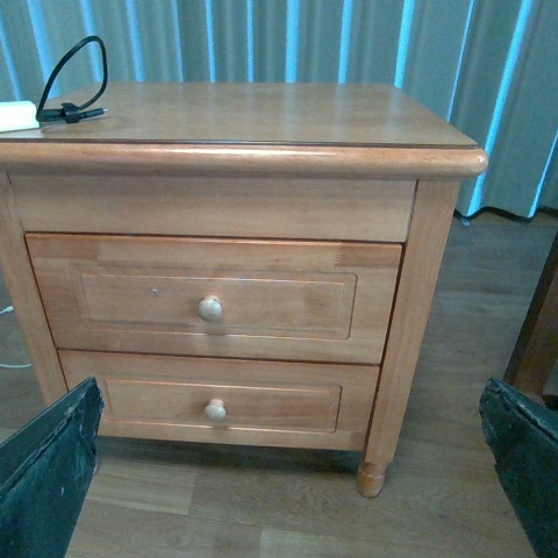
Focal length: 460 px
(1) Should you shift left or right to be lined up with the wooden nightstand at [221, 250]? Reply in plain English.
Solution: That's left.
(2) The drawer at [249, 299], left or right of the fingertips, and how much? Reply in plain English.
Solution: It's 3 millimetres left.
(3) Looking down the gripper's axis, how far ahead of the tips is the wooden nightstand? Reply in plain English.
Solution: The wooden nightstand: 333 millimetres.
(4) Given the gripper's current pointing direction, how far ahead of the fingertips is the drawer at [249, 299]? Reply in plain English.
Solution: Still 334 millimetres.
